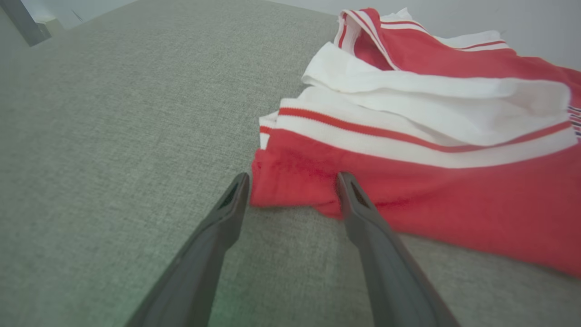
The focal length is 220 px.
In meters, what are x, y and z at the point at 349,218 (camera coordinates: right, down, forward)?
(0.022, 0.018, 0.084)

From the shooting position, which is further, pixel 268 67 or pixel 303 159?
pixel 268 67

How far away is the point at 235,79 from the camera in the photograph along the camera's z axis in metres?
0.156

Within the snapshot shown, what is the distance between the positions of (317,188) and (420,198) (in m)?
0.050

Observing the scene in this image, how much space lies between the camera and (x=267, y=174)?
10.0cm

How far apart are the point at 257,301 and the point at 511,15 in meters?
0.616

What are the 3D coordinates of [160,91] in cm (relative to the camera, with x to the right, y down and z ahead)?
(-8.7, -5.3, 14.3)

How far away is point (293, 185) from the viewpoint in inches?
3.98

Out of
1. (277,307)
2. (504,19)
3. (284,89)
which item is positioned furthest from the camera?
(504,19)

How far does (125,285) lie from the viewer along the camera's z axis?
8.3 centimetres

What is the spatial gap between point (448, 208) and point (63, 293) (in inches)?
6.59

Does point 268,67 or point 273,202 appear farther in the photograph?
point 268,67

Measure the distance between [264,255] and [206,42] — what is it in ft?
0.617

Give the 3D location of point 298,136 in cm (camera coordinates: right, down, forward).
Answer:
(0.3, -1.7, 10.0)

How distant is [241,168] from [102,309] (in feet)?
0.259

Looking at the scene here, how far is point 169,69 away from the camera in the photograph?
0.158 metres

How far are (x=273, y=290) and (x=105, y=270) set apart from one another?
6.8 cm

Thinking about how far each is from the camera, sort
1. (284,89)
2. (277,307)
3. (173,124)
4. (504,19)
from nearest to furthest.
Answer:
(277,307) < (173,124) < (284,89) < (504,19)

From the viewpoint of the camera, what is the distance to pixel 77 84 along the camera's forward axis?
14.5cm

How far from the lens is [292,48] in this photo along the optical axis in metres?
0.192

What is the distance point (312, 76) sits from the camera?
0.439ft

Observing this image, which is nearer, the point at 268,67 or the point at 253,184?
the point at 253,184

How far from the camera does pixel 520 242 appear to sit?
9.6 centimetres
